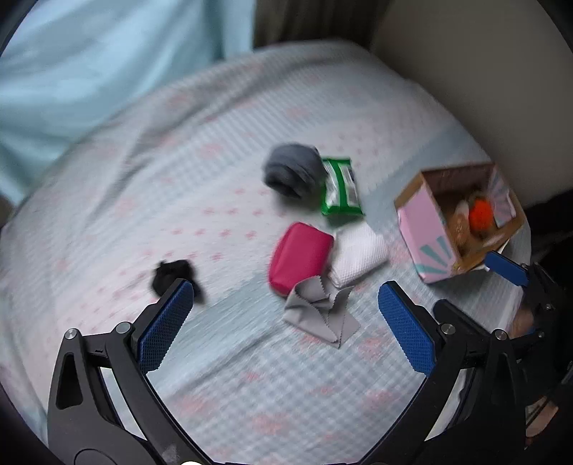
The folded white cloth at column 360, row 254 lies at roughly 31.6 centimetres from the camera.
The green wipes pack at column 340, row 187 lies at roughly 34.0 centimetres from the camera.
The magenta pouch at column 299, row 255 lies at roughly 28.8 centimetres from the camera.
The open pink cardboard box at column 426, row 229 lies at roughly 30.1 centimetres from the camera.
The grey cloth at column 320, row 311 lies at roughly 28.9 centimetres from the camera.
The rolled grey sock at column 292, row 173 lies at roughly 30.8 centimetres from the camera.
